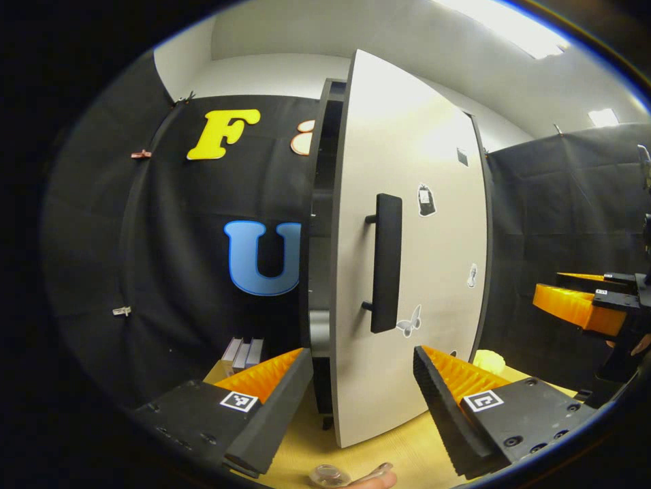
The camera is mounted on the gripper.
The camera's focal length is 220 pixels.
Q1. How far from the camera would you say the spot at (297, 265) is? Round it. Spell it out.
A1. Eighty-one centimetres.

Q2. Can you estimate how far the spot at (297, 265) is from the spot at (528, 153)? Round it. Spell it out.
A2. One hundred forty-two centimetres.

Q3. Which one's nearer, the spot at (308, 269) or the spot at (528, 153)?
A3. The spot at (308, 269).

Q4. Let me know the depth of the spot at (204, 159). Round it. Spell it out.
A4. Seventy-five centimetres.

